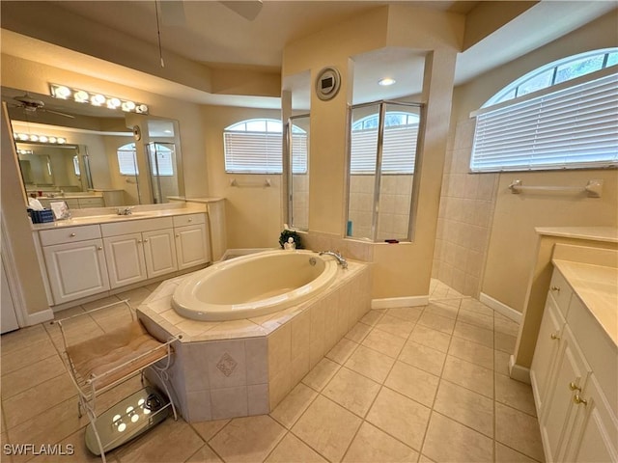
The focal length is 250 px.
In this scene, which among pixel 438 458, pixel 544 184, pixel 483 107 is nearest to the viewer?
pixel 438 458

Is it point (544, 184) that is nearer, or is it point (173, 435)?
point (173, 435)

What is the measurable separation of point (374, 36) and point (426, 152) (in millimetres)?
1028

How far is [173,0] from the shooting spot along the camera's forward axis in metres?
1.41

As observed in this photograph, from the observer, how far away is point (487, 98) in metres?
2.44

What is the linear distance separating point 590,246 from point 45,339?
3.69 metres

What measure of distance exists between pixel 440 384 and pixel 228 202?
11.3 feet

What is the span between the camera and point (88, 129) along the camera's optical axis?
2615mm

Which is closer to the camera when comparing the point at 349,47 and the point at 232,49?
the point at 349,47

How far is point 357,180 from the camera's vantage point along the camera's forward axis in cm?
251

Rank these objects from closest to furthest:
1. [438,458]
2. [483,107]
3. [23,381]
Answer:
[438,458], [23,381], [483,107]

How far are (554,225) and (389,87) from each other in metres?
2.10

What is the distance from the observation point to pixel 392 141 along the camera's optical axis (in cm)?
264

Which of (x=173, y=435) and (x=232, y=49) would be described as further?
(x=232, y=49)

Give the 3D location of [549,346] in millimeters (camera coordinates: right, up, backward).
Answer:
(1207, -578, -1241)

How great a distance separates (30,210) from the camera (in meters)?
2.15

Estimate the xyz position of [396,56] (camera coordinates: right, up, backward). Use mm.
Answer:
(744, 1492, -2109)

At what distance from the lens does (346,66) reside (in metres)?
2.12

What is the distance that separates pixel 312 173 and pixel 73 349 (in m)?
2.08

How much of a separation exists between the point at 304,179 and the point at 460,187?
68.5 inches

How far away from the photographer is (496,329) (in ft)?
7.09

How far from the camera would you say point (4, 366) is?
167 cm

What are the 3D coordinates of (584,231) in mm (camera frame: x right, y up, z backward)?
(1579, -3, -1420)
